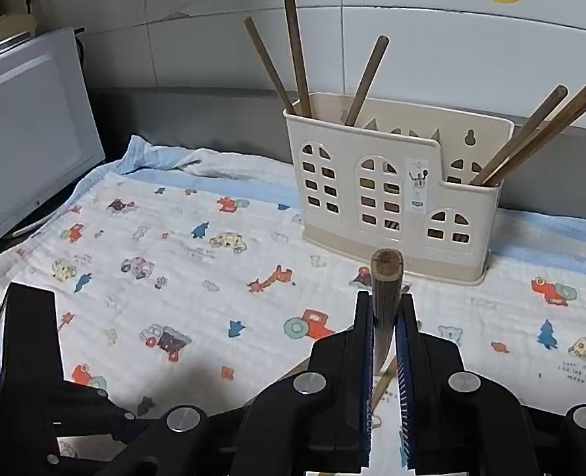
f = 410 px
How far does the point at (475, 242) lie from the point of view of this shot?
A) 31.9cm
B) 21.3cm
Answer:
A
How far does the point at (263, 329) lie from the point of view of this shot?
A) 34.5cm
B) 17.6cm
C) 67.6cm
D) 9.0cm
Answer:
A
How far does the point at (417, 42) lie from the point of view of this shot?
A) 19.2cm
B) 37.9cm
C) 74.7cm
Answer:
B
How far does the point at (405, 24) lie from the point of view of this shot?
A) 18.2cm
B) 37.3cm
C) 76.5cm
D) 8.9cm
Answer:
B
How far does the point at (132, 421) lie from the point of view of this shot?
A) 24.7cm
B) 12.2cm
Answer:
A
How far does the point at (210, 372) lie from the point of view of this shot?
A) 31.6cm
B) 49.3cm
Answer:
A
